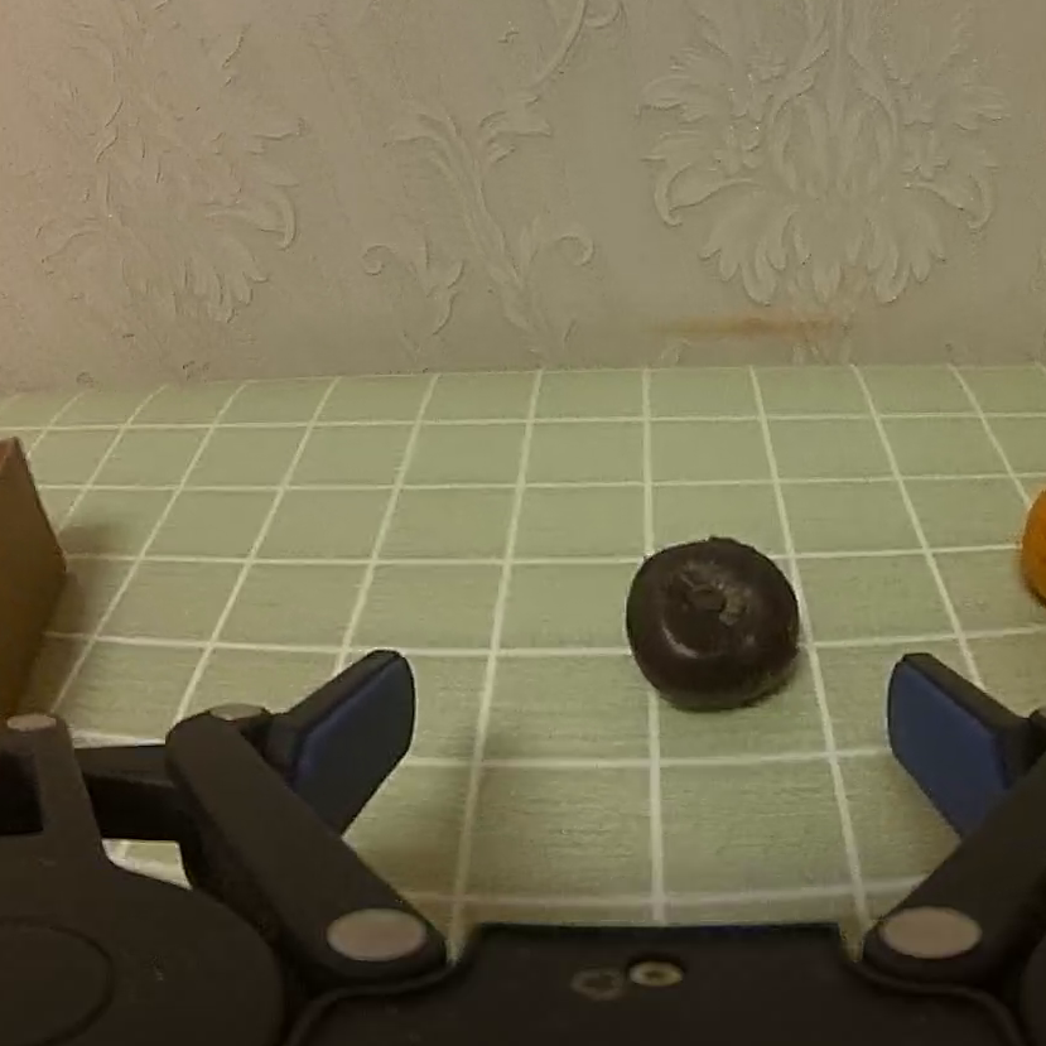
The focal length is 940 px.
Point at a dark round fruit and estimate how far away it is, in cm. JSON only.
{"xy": [712, 615], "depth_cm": 20.0}
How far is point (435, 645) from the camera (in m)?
0.223
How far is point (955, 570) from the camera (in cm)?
24.7
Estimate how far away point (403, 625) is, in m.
0.230
